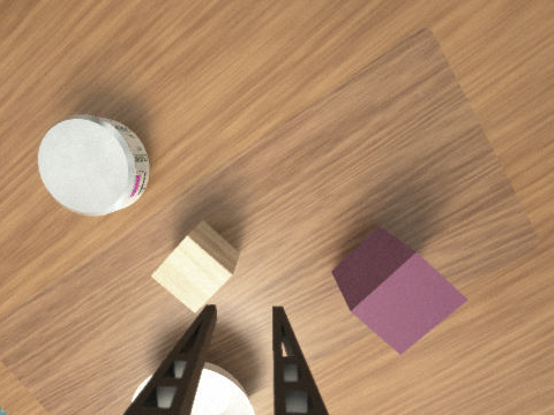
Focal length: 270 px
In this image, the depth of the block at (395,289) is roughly 20.0 cm.
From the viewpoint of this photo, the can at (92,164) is 21.0 cm away.
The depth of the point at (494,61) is 23.5 cm.
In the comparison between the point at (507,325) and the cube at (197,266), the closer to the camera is the cube at (197,266).
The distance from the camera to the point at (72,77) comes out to 22.9 cm.
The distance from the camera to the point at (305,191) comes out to 25.3 cm.
